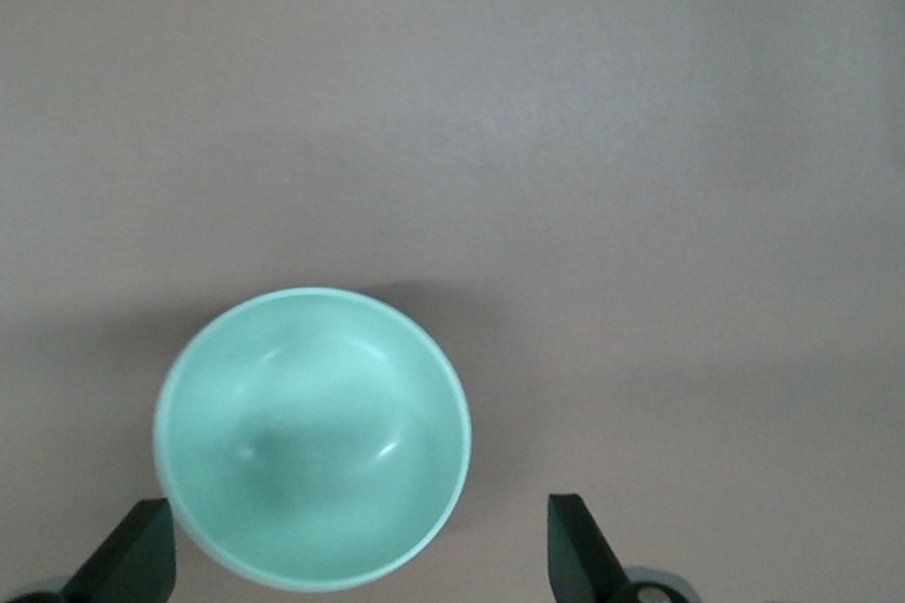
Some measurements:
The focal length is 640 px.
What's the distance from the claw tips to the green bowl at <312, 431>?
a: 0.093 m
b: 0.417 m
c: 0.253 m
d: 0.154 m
d

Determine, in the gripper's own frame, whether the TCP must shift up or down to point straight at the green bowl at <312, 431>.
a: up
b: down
b

